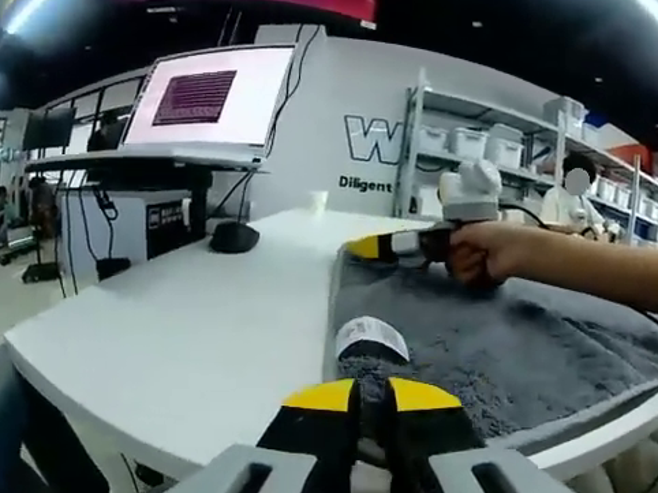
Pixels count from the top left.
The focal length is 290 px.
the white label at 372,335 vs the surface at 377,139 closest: the white label at 372,335
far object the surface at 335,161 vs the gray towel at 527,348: the surface at 335,161
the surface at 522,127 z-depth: 2.37m
